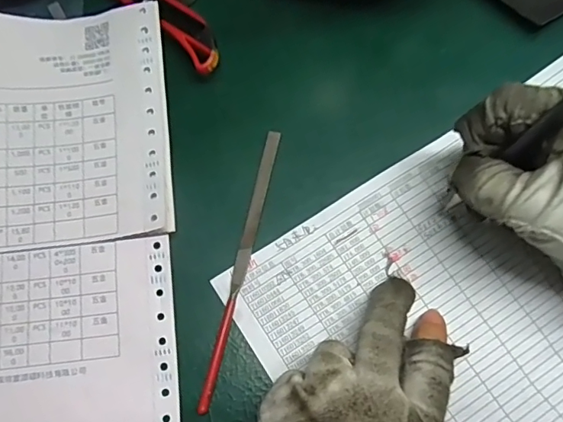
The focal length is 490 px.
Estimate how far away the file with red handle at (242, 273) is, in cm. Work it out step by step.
Endpoints: (276, 131), (202, 416)
Physical span ≈ 15.5 cm
Span in pixels = √((276 - 202)² + (416 - 131)²) = 294 px
Depth = focal length · physical span / span in pixels = 490 · 15.5 / 294 = 25.8 cm
